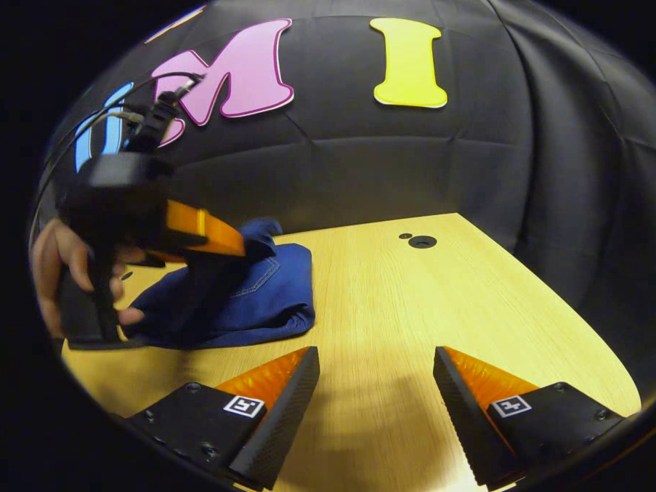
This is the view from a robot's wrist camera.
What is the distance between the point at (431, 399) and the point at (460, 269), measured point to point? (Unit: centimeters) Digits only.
22.4
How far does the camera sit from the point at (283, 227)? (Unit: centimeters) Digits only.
54.8
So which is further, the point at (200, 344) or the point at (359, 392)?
point at (200, 344)
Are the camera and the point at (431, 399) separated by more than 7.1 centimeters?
Yes.
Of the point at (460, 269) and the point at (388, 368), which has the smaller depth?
point at (388, 368)
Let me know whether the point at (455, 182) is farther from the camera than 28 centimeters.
Yes.
